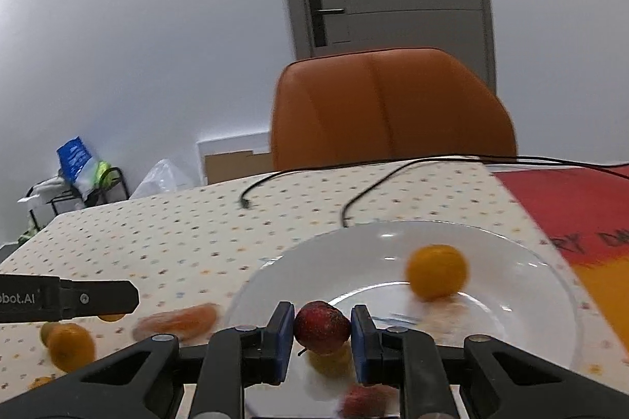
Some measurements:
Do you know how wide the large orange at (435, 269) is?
4.3 cm.

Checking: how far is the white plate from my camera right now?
22.9 cm.

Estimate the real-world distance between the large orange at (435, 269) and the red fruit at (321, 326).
14.2 cm.

